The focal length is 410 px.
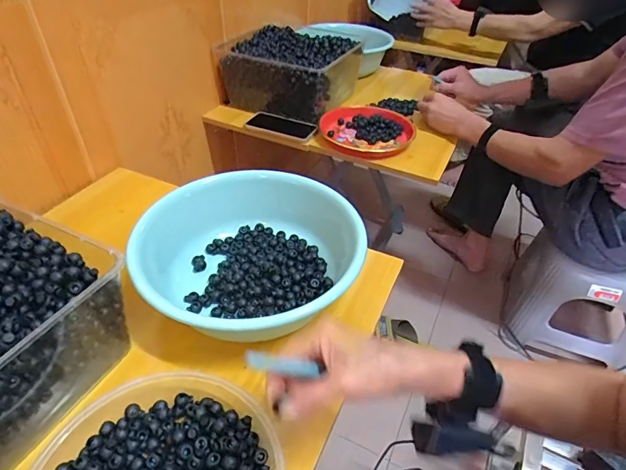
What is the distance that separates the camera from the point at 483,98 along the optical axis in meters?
1.026

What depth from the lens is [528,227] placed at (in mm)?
1361

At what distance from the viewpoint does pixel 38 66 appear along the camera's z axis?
62.8 cm

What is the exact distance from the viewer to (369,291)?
2.150 ft

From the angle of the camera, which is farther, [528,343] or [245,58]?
[528,343]

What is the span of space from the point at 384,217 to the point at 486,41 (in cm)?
67.8

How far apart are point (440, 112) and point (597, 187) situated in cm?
35.7

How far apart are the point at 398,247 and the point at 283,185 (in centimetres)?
80.3

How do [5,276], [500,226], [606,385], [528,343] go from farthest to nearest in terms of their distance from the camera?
[500,226]
[528,343]
[5,276]
[606,385]

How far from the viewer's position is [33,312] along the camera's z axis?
0.429 metres

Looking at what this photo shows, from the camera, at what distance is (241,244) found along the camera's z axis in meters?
0.639

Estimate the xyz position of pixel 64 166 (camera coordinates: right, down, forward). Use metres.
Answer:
(-0.440, -0.120, 0.721)

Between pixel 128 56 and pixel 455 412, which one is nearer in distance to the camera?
pixel 455 412

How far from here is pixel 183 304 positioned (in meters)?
0.558

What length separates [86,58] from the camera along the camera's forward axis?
0.695 m

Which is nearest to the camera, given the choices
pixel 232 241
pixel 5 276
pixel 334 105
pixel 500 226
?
pixel 5 276

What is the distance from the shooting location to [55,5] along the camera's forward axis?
2.021ft

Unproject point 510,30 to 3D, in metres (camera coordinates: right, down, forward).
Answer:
(0.613, -0.632, 1.260)

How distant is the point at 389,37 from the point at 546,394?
3.410ft

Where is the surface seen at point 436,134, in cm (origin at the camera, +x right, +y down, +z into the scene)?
(28.9, -23.6, 95.2)

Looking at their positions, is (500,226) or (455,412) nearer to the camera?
(455,412)

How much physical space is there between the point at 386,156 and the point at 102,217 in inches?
22.18

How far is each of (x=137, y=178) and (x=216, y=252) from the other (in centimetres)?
27.0
